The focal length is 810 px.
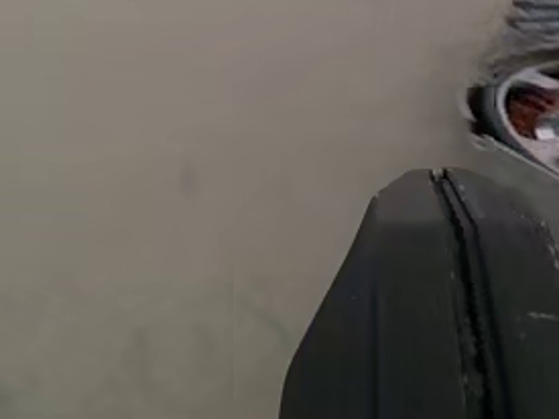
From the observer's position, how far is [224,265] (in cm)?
20.2

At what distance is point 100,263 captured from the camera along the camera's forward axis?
0.701ft

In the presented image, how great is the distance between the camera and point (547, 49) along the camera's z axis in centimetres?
19.8

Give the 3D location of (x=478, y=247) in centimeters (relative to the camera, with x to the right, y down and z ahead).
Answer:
(1.9, 0.4, 7.4)

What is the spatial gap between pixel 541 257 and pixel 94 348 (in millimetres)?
139

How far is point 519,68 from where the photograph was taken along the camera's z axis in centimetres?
19.0

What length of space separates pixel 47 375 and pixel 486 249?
5.46 inches

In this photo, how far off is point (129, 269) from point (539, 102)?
4.33 inches

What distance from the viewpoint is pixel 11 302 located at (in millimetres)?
210

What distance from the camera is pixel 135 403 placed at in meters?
0.175

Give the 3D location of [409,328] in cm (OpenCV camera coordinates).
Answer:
(1.1, 1.0, 6.6)

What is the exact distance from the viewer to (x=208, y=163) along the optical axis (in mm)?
237

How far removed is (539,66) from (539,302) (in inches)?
5.34

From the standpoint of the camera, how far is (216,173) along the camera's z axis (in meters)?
0.232

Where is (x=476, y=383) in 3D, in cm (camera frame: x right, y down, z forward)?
(1.5, 1.3, 6.1)

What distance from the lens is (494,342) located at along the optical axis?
6.4 cm
